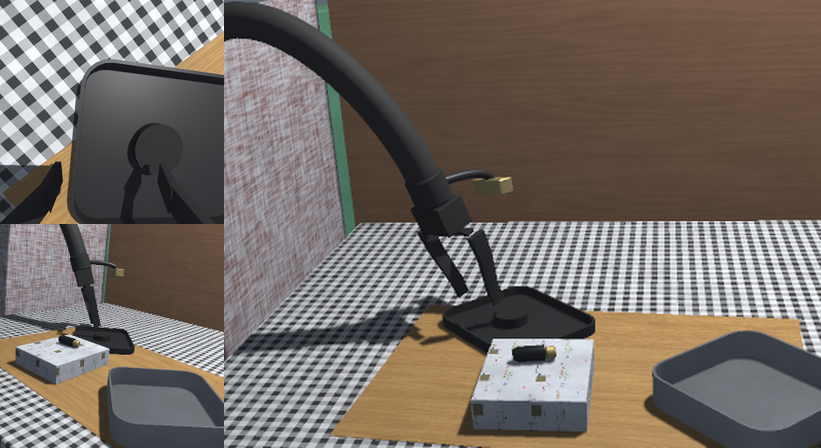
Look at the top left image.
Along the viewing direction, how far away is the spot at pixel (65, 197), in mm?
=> 178 mm
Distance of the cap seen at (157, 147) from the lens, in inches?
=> 7 in
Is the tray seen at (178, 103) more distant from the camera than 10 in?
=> no
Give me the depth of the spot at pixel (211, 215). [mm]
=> 201 mm
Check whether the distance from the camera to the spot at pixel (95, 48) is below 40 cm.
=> yes
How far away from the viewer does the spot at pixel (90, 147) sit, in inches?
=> 7 in
